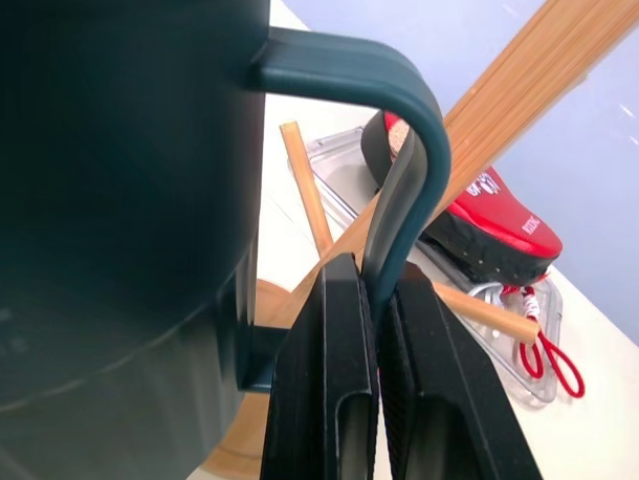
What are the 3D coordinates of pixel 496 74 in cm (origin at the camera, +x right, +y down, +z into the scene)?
(4.8, -4.5, 11.2)

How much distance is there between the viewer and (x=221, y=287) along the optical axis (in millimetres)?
77

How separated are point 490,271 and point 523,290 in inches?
2.92

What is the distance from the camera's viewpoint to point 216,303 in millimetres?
77

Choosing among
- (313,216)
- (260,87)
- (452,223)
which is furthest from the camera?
(452,223)

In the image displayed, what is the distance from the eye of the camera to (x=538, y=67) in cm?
10.7

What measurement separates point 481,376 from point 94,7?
7.0 cm

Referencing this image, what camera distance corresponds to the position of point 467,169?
122 millimetres

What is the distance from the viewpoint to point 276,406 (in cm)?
6.1

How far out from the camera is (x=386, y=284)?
0.075 metres

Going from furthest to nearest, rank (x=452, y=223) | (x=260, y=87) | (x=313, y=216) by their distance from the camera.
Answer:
(x=452, y=223) > (x=313, y=216) > (x=260, y=87)

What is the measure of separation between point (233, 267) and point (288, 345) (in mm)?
20

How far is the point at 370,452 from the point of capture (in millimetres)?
63

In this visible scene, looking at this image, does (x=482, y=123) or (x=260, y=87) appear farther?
(x=482, y=123)

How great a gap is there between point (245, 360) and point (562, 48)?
11.2 cm

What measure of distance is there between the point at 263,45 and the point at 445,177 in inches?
1.37

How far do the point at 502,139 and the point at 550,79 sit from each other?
19mm

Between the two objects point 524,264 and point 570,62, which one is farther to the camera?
point 524,264

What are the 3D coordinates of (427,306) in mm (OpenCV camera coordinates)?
(19, 12, 73)

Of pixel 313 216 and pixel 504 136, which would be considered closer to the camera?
pixel 504 136

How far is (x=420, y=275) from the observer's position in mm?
82

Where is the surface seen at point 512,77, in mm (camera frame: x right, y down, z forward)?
(52, -44, 111)

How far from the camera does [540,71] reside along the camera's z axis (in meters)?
0.107
